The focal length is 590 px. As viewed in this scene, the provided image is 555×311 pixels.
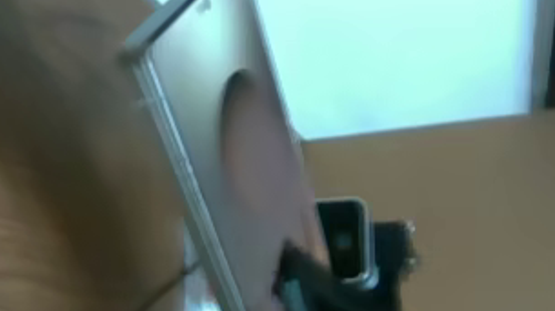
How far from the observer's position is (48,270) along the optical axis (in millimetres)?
421

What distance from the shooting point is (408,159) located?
100.6 cm

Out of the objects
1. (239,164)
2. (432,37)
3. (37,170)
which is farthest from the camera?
(432,37)

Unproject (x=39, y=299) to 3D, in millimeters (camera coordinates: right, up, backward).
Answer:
(-172, -104, -410)

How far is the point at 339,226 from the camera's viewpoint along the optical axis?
0.300 metres

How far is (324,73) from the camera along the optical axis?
2.677 feet

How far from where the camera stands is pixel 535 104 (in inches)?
37.24

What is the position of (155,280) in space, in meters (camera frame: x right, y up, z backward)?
(-0.120, -0.122, -0.571)

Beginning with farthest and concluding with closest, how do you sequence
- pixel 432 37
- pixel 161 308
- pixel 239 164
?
pixel 432 37 → pixel 161 308 → pixel 239 164

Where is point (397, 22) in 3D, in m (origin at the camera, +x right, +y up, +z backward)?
(0.133, 0.151, -0.694)

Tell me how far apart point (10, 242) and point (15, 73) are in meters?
0.121

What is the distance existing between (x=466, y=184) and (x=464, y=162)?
3.6cm

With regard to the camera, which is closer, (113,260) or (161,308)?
(113,260)

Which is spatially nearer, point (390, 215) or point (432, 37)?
point (432, 37)

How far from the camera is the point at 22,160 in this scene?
1.323 feet

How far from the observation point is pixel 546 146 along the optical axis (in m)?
0.934

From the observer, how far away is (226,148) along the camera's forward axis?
16.9cm

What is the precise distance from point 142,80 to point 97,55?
0.399 meters

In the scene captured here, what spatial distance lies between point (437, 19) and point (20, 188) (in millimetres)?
493

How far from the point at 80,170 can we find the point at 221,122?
0.337m

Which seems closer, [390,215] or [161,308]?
[161,308]

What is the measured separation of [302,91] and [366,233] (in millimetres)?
593

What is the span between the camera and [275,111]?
20.8 centimetres
